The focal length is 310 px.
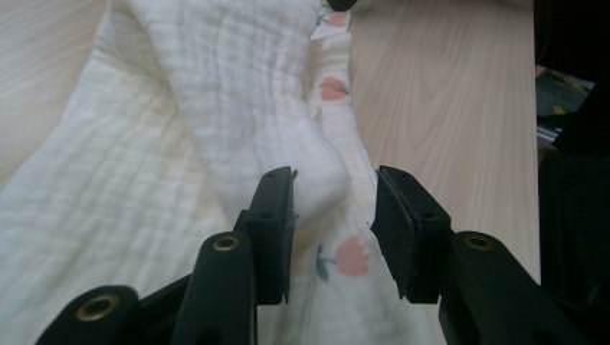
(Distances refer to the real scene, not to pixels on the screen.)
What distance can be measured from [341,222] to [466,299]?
0.07 m

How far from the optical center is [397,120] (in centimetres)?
18.4

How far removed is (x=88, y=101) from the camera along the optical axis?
15.5cm

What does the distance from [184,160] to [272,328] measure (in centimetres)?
8.4

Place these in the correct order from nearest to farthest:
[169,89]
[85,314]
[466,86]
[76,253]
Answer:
1. [85,314]
2. [76,253]
3. [169,89]
4. [466,86]

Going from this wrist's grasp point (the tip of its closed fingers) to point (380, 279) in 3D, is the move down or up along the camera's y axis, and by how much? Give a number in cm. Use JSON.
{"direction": "down", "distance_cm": 3.8}

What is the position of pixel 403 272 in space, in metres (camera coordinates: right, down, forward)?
(0.025, 0.025, 0.080)

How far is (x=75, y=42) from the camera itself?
0.18 meters

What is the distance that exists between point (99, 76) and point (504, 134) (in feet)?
0.78

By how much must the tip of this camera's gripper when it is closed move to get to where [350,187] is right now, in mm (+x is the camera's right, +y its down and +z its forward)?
(11, -1, 29)

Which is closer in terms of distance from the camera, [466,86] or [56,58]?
[56,58]

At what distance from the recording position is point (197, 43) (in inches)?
5.20

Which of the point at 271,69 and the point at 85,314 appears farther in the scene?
the point at 271,69

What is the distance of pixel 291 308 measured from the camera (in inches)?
4.73

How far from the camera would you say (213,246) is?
0.07 metres

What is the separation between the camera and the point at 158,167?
142mm

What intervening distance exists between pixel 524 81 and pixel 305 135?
0.18 meters

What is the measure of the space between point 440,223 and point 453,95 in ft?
0.53

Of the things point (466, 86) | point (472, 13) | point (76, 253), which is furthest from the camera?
point (472, 13)

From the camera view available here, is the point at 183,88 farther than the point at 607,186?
No

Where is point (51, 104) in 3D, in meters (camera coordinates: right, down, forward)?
(-0.124, -0.034, 0.151)

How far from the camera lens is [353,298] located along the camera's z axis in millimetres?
126

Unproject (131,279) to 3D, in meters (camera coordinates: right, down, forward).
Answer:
(-0.065, 0.040, 0.116)

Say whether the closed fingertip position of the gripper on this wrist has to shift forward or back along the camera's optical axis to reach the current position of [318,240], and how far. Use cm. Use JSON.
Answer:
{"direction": "forward", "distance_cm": 1.9}

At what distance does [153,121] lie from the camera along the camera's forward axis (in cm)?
15.6

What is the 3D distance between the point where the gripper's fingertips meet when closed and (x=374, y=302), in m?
0.05

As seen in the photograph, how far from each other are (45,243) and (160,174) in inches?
1.90
